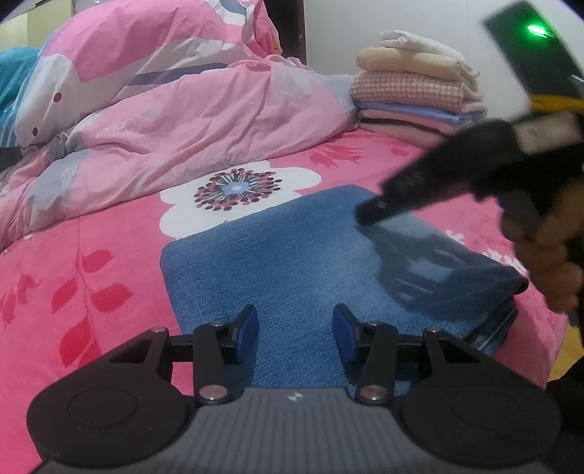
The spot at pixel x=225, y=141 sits 17.8 in from the camera.
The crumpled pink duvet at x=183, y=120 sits 18.2 in from the camera.
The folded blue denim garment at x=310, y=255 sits 8.0 in from the camera.
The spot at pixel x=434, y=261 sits 7.5 in from the camera.
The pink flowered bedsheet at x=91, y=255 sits 11.6 in from the camera.
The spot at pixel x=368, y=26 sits 47.3 in from the camera.
